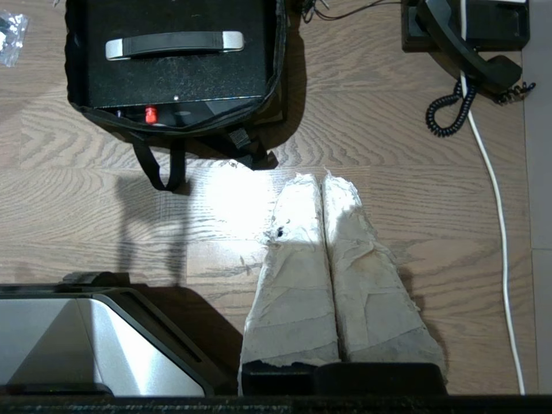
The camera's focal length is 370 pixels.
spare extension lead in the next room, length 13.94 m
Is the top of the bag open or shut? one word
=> open
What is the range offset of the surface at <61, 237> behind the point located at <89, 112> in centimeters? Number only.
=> 15.4
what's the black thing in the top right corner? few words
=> corded telephone
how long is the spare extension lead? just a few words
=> 13.94 m
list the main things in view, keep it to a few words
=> black bag, corded phone, white cable, silver-and-black case, wrapped gripper fingers
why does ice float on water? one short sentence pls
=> Ice is less dense than liquid water.
